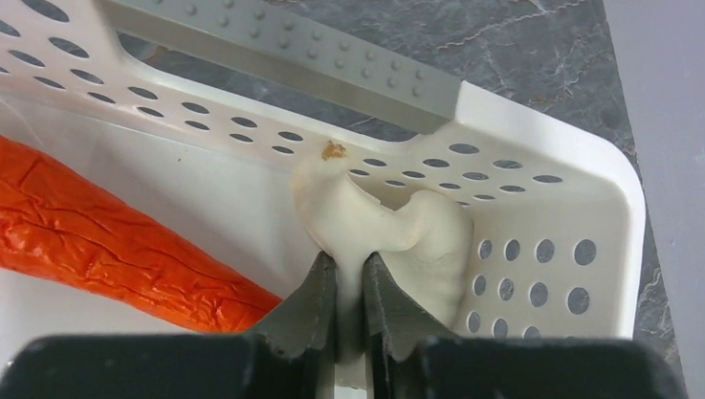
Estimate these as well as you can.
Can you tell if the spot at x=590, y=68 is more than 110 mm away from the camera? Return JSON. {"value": true}
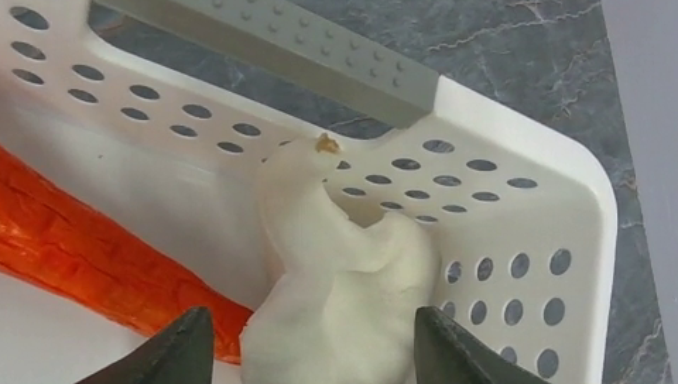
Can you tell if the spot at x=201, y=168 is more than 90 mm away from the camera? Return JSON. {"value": true}
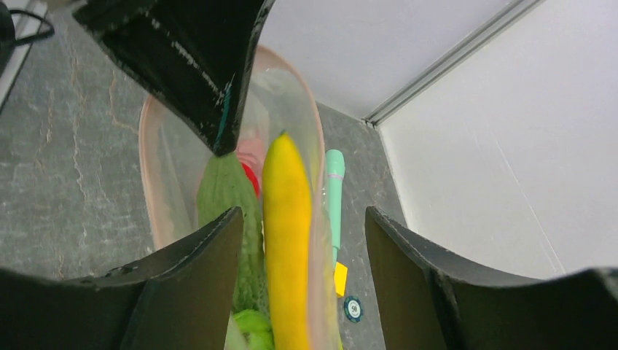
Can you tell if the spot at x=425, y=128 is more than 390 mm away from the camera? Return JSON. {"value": true}
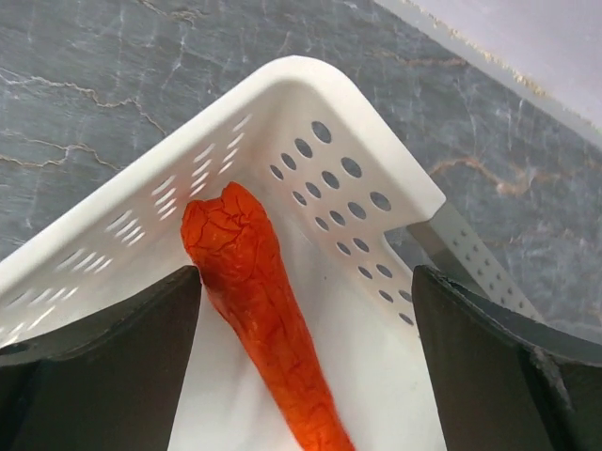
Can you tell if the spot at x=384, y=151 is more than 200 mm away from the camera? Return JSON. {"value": false}
